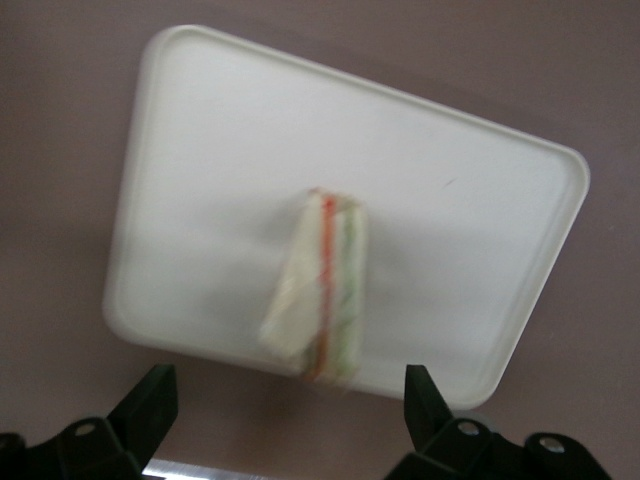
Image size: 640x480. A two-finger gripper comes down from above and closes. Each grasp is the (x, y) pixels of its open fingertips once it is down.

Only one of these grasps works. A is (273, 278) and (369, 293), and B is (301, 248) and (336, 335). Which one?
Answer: A

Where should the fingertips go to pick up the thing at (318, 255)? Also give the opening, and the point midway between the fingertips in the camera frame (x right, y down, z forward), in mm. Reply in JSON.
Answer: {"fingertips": [[271, 276], [371, 295]], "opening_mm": 90, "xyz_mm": [0, 36, 343]}

